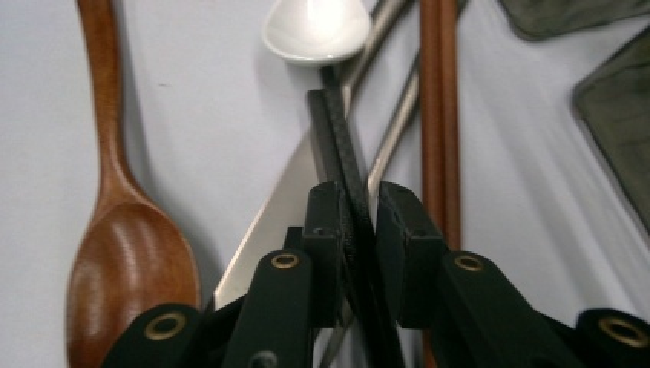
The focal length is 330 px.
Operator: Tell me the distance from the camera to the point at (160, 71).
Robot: Depth: 0.14 meters.
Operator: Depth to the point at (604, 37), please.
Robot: Approximately 0.14 meters.
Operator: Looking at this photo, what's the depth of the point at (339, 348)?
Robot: Approximately 0.09 meters.
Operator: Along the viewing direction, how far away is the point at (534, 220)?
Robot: Close to 0.12 meters.
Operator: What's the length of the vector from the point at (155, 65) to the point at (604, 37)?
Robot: ~0.19 meters
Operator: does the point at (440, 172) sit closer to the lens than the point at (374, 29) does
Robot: yes
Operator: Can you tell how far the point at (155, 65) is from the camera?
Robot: The point at (155, 65) sits about 0.14 meters away.
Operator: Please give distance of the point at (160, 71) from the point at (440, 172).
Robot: Roughly 0.12 meters.
